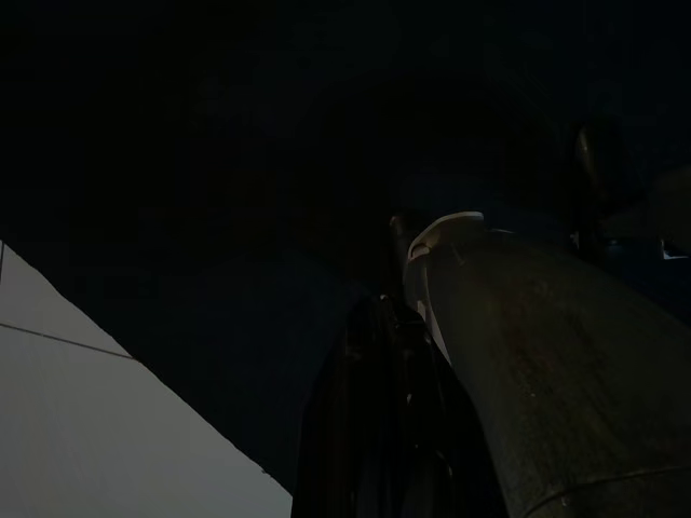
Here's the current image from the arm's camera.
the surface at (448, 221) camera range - 0.259 meters.
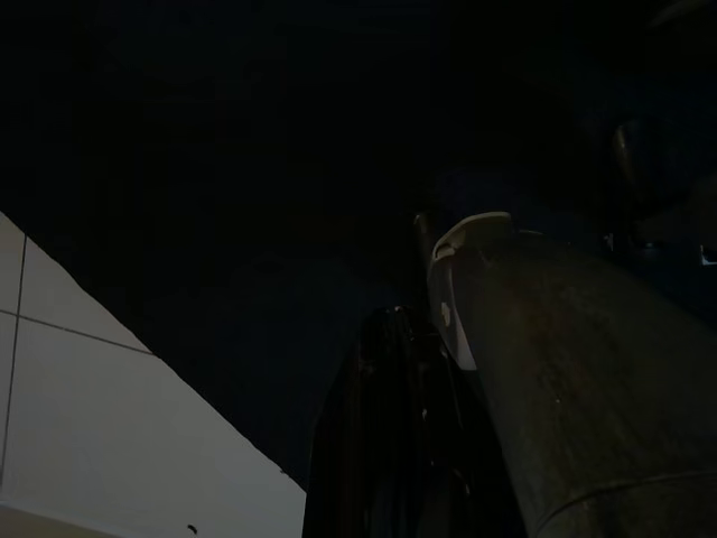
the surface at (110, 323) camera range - 0.661 meters.
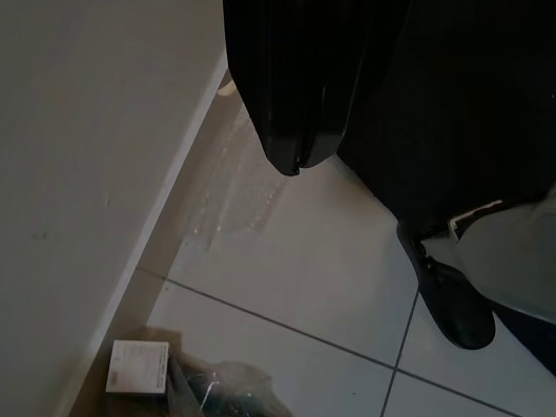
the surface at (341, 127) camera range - 0.081 meters.
